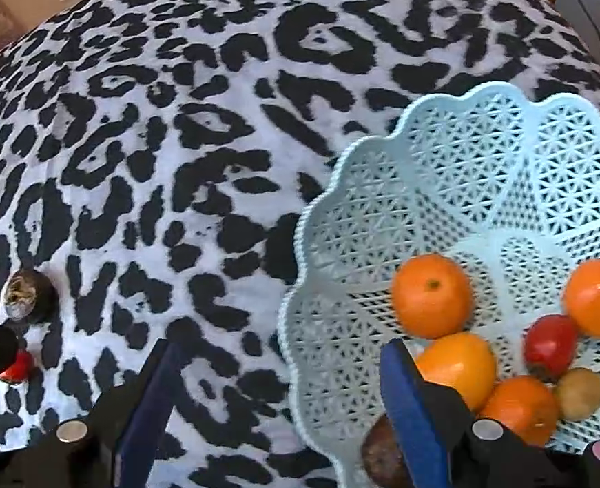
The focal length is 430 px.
**Question:** For this image, determine the depth of the point at (32, 69).
**Answer:** About 0.359 metres.

**Question:** Measure the straight-line distance from the point at (373, 92) to the point at (170, 460).
**Answer:** Estimated: 0.254 metres.

**Question:** Does the point at (556, 310) lie farther from the camera than the point at (113, 266)? Yes or no?
**Answer:** no

**Question:** Say which is nearer to the lens: the point at (373, 92) or the point at (170, 460).
**Answer:** Looks like the point at (170, 460).

**Question:** how far the point at (476, 282) from the point at (540, 357)
**Answer:** The distance is about 0.054 metres.

**Question:** Which of the point at (540, 357) and the point at (476, 282) is at the greater distance from the camera?
**Answer:** It would be the point at (476, 282).

